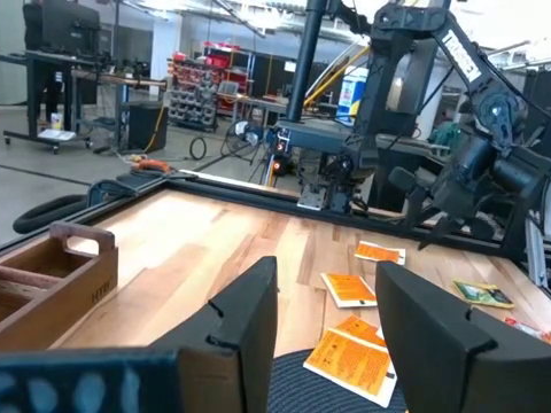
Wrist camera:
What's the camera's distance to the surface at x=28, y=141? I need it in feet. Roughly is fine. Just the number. 11
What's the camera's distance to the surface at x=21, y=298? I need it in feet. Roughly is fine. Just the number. 1
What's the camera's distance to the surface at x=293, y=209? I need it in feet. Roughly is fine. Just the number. 2
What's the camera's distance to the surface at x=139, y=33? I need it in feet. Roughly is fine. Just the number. 13
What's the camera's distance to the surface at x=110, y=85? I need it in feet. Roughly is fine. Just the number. 12
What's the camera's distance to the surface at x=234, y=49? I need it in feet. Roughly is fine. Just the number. 13
